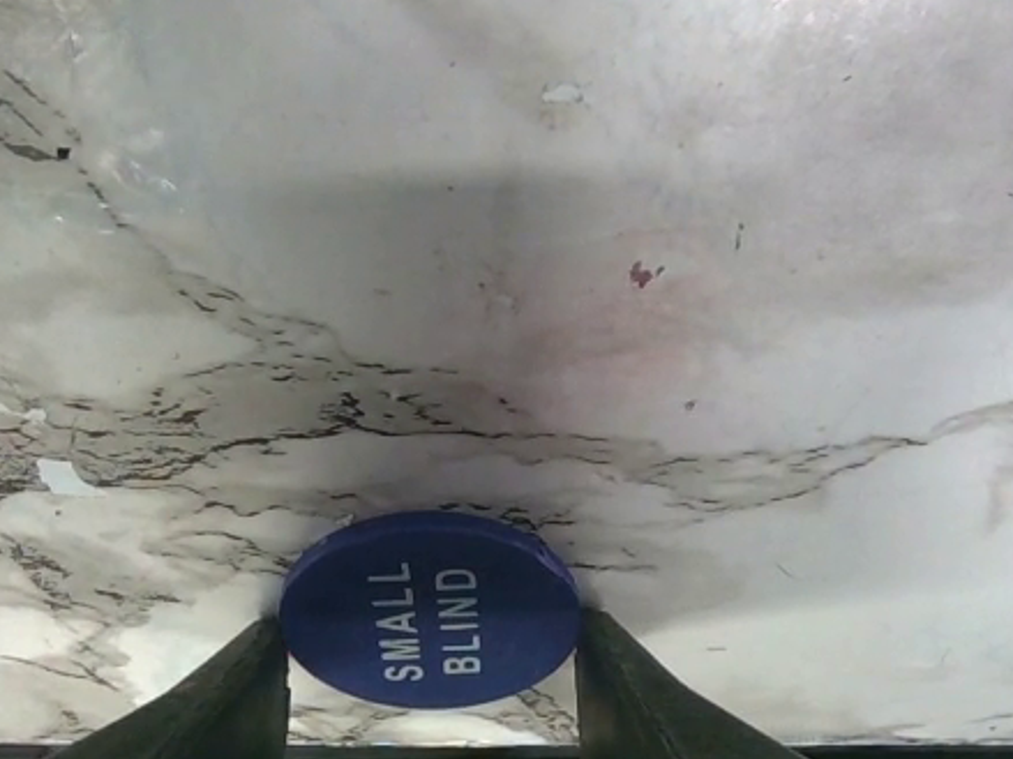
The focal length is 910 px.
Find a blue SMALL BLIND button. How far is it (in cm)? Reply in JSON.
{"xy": [416, 612], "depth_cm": 13.9}
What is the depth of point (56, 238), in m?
0.097
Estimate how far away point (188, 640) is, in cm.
15.2
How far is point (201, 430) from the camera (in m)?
0.118
